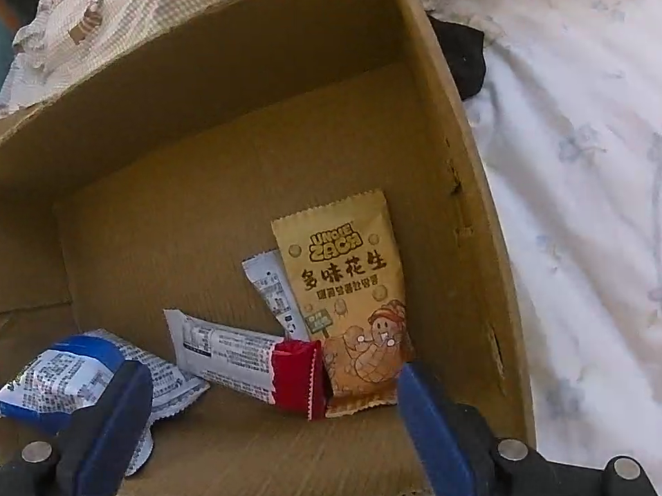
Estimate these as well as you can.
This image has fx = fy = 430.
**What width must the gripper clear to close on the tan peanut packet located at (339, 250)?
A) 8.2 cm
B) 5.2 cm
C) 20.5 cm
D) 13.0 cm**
B

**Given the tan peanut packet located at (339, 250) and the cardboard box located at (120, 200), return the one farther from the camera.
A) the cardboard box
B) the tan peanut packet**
A

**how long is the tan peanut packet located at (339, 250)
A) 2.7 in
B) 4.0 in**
B

